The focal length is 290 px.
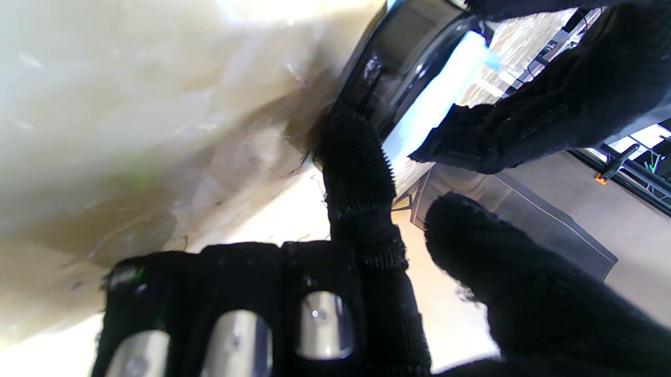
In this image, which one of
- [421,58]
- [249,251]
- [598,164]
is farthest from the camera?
[598,164]

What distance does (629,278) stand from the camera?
0.66m

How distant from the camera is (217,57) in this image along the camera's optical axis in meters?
0.06

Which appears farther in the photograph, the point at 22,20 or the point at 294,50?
the point at 294,50

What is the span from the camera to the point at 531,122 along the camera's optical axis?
4.87 inches

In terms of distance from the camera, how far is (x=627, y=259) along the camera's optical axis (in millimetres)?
667

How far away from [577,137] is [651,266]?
0.88m

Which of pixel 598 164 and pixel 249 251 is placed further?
pixel 598 164

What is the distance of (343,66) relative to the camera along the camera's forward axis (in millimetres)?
90

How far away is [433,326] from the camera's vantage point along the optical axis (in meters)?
0.51

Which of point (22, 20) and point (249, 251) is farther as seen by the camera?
point (249, 251)

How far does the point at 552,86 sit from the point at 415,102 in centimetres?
7.5

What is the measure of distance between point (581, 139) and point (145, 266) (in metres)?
0.16

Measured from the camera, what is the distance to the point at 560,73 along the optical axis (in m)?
0.12

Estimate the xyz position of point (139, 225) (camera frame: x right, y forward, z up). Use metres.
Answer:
(-0.048, 0.075, -0.010)

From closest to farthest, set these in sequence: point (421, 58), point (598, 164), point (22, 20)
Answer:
point (22, 20) → point (421, 58) → point (598, 164)

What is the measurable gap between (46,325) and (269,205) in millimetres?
79

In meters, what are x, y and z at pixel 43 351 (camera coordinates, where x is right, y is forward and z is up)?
(-0.083, 0.083, -0.049)

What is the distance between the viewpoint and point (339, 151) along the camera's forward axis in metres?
0.08

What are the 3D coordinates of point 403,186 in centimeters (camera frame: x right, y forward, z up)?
(15.3, 54.4, 0.1)

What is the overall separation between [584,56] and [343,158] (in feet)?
0.38

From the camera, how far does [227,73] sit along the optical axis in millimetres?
61

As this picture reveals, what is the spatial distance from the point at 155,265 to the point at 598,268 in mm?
950
